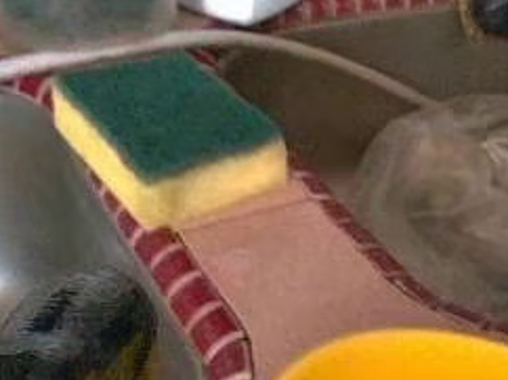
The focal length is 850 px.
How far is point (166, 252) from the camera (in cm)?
34.1
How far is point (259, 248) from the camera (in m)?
0.343
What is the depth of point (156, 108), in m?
0.375
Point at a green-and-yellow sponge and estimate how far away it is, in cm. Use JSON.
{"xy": [173, 141], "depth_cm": 35.7}
